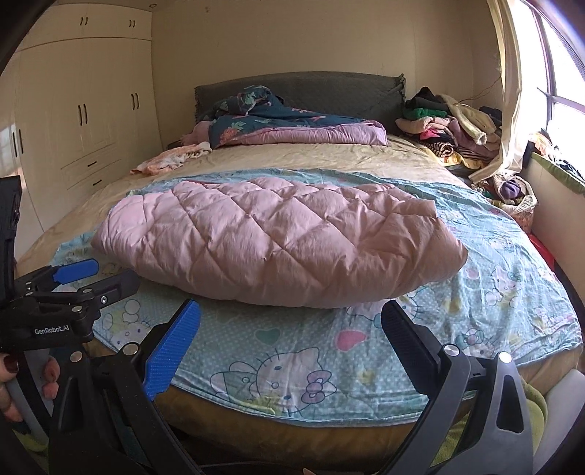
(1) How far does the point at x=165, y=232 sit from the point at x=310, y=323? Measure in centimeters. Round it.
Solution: roughly 23 centimeters
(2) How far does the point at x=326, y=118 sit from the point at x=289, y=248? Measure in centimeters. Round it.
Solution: roughly 142 centimeters
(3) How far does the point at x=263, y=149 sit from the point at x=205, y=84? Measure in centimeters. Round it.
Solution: roughly 168 centimeters
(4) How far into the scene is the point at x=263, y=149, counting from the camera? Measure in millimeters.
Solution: It's about 1240 millimeters away.
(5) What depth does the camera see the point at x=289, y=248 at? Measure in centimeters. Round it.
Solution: Roughly 24 centimeters from the viewpoint.
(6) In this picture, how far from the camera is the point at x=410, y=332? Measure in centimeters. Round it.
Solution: Maybe 8 centimeters.
